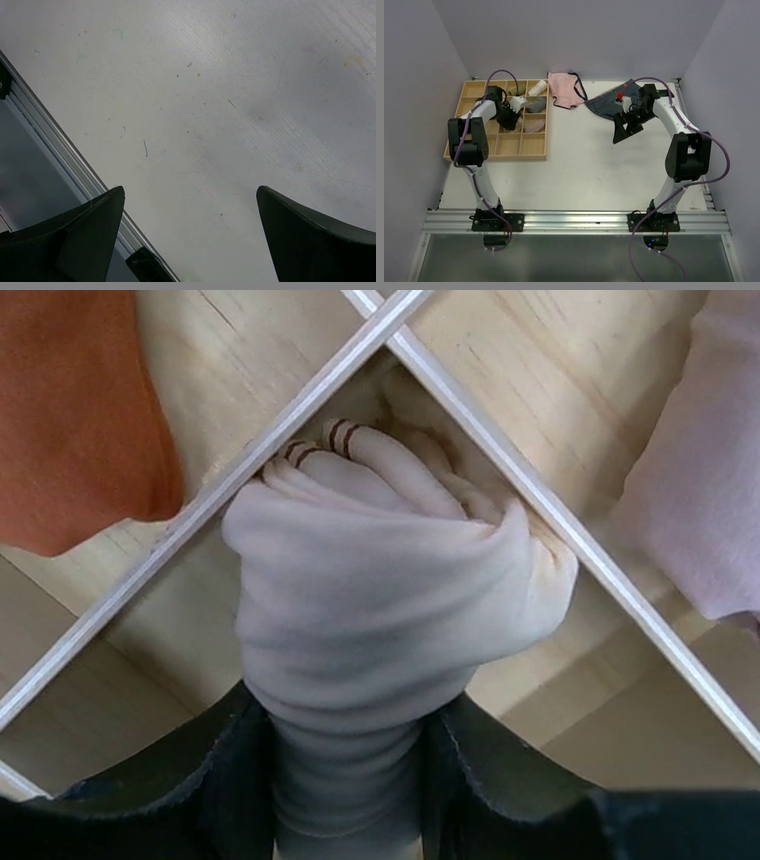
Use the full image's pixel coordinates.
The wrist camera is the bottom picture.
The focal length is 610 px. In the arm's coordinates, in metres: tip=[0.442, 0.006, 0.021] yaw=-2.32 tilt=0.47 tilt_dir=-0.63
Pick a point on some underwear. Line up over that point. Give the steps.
Underwear: at (380, 602)
Spot straight below the gripper: (355, 657)
Error right in the image ≈ 0.009 m
Error up in the image ≈ 0.039 m
Image right, in the arm's axes = (cos(yaw), sin(yaw)) = (cos(-2.32), sin(-2.32)) = (-0.681, -0.732)
Image up, in the arm's axes = (-sin(yaw), cos(yaw)) = (0.732, -0.681)
Move = error right · image right + error up · image up = 0.009 · (-0.681, -0.732) + 0.039 · (0.732, -0.681) = (0.022, -0.033) m
Target = tip + move = (0.442, 0.006) + (0.022, -0.033) = (0.464, -0.027) m
Length of the move = √(0.022² + (-0.033)²) = 0.040 m
Lined up before the move (within 0.02 m)? 0.040 ≥ 0.02, so no
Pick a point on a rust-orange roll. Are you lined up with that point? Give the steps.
Rust-orange roll: at (8, 352)
Spot straight below the gripper: (355, 657)
Error right in the image ≈ -0.049 m
Error up in the image ≈ 0.072 m
Image right, in the arm's axes = (cos(yaw), sin(yaw)) = (cos(-2.32), sin(-2.32)) = (-0.681, -0.732)
Image up, in the arm's axes = (-sin(yaw), cos(yaw)) = (0.732, -0.681)
Move = error right · image right + error up · image up = -0.049 · (-0.681, -0.732) + 0.072 · (0.732, -0.681) = (0.086, -0.013) m
Target = tip + move = (0.442, 0.006) + (0.086, -0.013) = (0.528, -0.007) m
Length of the move = √(0.086² + (-0.013)²) = 0.087 m
Lined up (within 0.02 m)? 0.087 ≥ 0.02, so no
